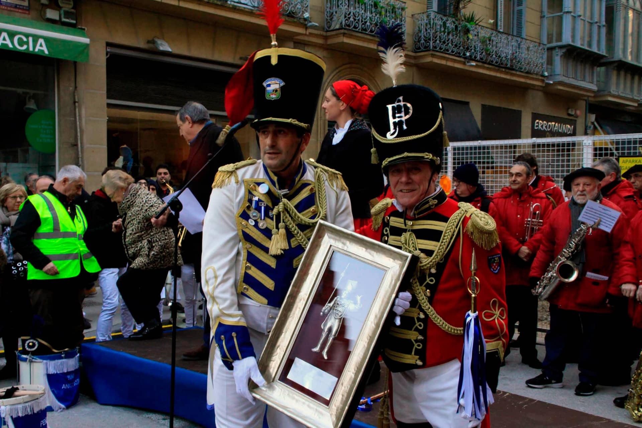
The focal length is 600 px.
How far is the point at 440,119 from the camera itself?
2.59 m

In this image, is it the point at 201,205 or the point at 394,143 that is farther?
the point at 201,205

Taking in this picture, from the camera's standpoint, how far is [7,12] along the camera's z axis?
9953mm

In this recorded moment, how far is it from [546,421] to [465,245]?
168 centimetres

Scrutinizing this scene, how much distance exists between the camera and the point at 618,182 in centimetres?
636

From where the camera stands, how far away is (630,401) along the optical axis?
5008 millimetres

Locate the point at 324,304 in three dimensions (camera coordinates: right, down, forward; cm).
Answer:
(1, 37, 246)

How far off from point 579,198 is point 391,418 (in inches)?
125

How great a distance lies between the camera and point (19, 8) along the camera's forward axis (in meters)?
10.0

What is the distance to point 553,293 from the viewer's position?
5.67 metres

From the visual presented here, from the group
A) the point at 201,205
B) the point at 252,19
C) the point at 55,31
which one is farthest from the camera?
the point at 252,19

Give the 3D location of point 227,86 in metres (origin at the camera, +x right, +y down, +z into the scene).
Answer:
(-0.49, -0.67, 3.16)

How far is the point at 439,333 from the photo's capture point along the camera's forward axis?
254 cm

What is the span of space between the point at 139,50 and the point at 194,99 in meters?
1.51

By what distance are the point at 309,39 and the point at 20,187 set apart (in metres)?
8.36

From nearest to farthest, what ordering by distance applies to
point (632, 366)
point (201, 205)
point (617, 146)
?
1. point (201, 205)
2. point (632, 366)
3. point (617, 146)

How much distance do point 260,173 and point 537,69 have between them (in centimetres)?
1995

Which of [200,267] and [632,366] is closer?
[200,267]

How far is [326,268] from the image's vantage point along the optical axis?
2.51 meters

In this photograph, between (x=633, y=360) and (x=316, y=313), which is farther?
(x=633, y=360)

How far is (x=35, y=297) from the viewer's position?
5.53m

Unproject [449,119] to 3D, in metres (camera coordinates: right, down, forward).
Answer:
(3.75, -2.75, 17.62)

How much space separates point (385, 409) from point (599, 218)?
11.6 ft
